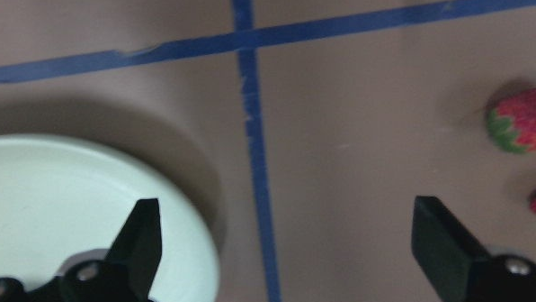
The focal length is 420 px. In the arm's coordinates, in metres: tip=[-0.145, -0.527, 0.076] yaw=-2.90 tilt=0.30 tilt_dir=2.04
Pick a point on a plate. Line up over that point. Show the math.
Plate: pixel (45, 198)
Going straight down, the gripper lands at: (268, 109)
Error right in the image ≈ -0.128 m
Error up in the image ≈ -0.048 m
Image right, in the arm's axes = (cos(yaw), sin(yaw)) = (cos(-2.90), sin(-2.90)) = (-0.971, -0.239)
Image up, in the arm's axes = (-sin(yaw), cos(yaw)) = (0.239, -0.971)
Move = error right × image right + error up × image up = -0.128 × (-0.971, -0.239) + (-0.048) × (0.239, -0.971) = (0.113, 0.077) m
Goal = tip + move = (-0.145, -0.527) + (0.113, 0.077) = (-0.032, -0.450) m
Length of the move = √(0.113² + 0.077²) = 0.137 m
Lined up to begin with (within 0.02 m)? 0.137 ≥ 0.02, so no
